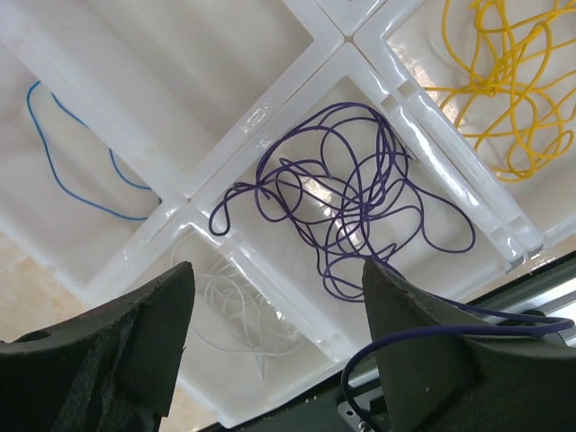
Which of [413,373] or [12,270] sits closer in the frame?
[413,373]

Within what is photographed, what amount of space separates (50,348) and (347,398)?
0.328 metres

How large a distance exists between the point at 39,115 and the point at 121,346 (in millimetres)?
285

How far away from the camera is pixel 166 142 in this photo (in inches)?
8.17

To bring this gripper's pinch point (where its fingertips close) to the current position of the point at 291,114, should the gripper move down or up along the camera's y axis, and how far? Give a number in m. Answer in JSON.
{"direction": "up", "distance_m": 0.073}

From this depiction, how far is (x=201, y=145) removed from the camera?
0.247 m

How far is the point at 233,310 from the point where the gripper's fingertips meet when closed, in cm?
18.9

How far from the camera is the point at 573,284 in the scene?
10.42 inches

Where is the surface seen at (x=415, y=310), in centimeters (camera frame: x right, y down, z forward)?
(3.4, 2.4, 9.2)

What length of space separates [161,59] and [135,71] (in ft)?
0.073

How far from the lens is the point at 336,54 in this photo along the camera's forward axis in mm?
164

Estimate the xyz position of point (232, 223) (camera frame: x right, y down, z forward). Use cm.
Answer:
(-3.2, 0.3, 20.5)

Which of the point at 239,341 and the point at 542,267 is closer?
the point at 542,267

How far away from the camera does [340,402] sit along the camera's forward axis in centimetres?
33.8

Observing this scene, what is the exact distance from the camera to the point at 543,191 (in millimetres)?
233

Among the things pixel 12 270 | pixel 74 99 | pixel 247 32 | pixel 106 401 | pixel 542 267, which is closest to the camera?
pixel 106 401

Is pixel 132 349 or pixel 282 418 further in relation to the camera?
pixel 282 418

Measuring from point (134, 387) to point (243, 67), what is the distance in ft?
0.710

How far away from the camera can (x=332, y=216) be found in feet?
0.893

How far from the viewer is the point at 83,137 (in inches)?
11.17

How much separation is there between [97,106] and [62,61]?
28 millimetres

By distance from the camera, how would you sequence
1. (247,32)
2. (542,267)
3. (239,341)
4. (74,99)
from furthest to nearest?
(239,341)
(542,267)
(247,32)
(74,99)

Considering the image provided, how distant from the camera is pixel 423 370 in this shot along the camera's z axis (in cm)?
8.6

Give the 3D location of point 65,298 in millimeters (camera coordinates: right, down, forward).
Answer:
(-227, 81, 356)

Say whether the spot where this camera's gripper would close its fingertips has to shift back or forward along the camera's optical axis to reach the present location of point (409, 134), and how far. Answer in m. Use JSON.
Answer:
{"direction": "forward", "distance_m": 0.023}

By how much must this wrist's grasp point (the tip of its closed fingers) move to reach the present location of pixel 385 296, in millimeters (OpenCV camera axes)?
(36, 6, -32)

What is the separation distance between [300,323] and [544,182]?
190 mm
